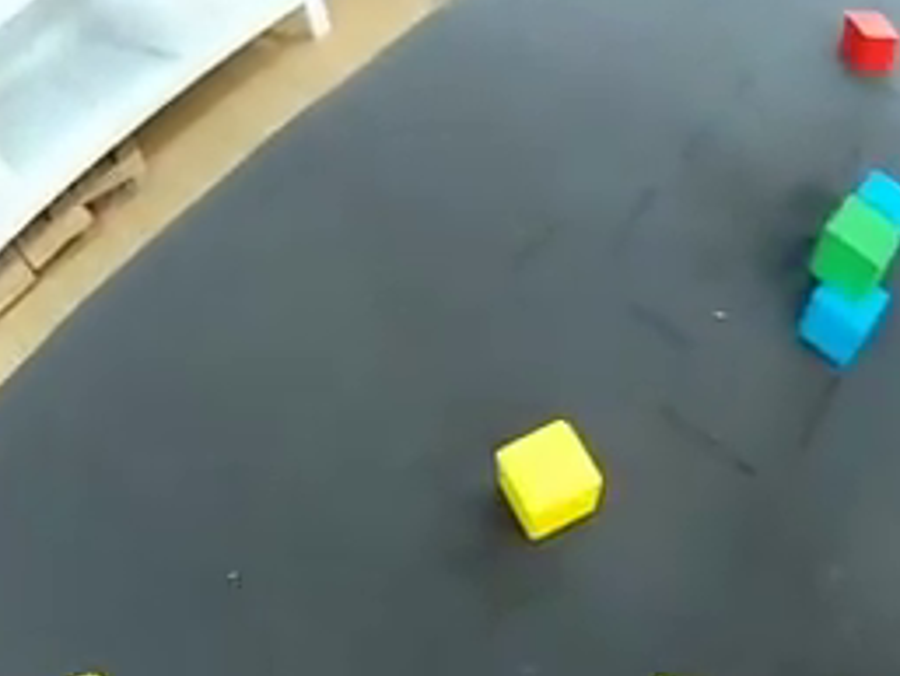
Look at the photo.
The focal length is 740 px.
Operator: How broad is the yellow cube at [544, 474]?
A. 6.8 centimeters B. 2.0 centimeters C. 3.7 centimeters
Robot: C. 3.7 centimeters
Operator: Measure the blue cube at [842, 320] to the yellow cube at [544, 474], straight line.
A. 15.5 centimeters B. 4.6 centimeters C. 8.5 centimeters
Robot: A. 15.5 centimeters
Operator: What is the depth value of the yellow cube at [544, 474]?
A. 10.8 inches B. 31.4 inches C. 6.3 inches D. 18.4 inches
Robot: A. 10.8 inches
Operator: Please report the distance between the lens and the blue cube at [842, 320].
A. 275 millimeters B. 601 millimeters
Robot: A. 275 millimeters
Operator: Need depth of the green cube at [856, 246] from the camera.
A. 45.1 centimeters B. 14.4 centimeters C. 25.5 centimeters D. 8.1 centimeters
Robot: C. 25.5 centimeters
